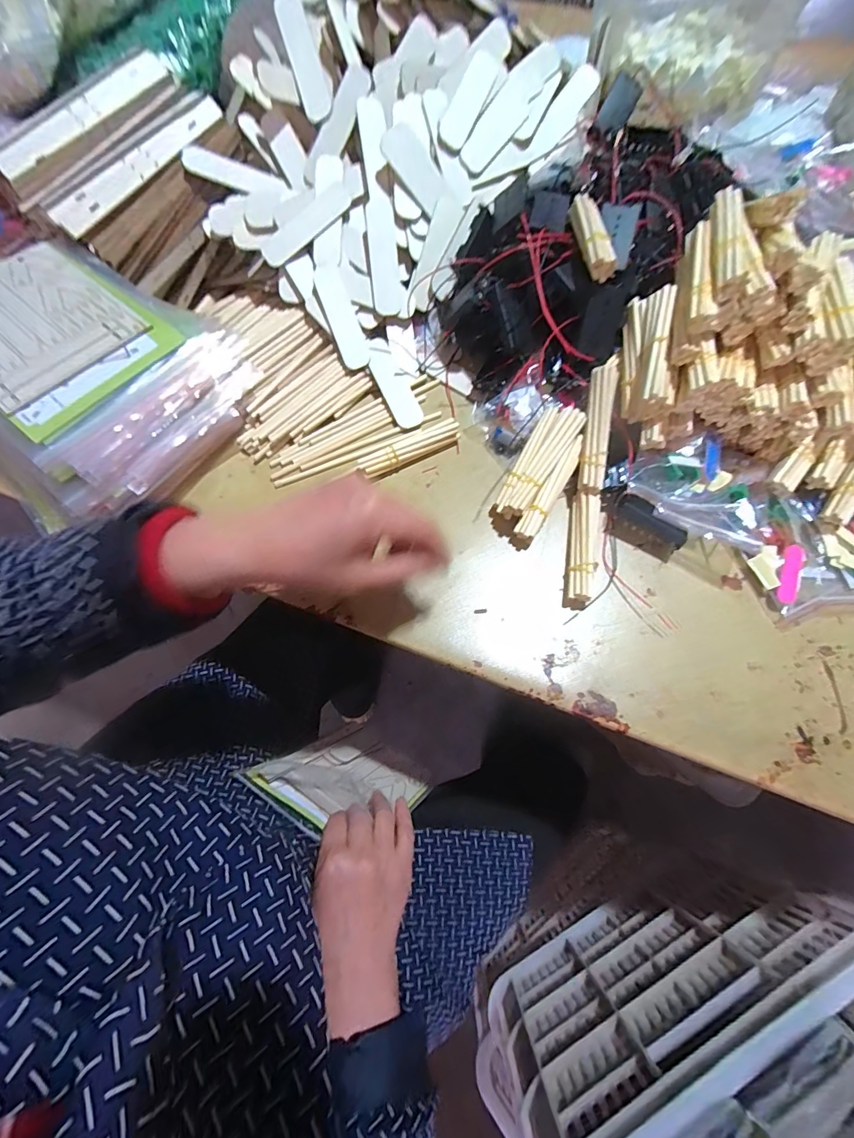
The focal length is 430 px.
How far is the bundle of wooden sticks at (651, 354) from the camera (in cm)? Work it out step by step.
Endpoints: (658, 290), (650, 421)
Real size ~ 10.8 cm
Size in the image = sqrt((658 - 650)**2 + (421 - 290)**2) = 131 px
Distance = focal length * real size / size in the image = 430 * 10.8 / 131 = 35.5 cm
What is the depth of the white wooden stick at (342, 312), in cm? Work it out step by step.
Endpoints: (320, 266), (362, 368)
Real size ~ 11.4 cm
Size in the image = sqrt((362 - 320)**2 + (368 - 266)**2) = 110 px
Distance = focal length * real size / size in the image = 430 * 11.4 / 110 = 44.6 cm
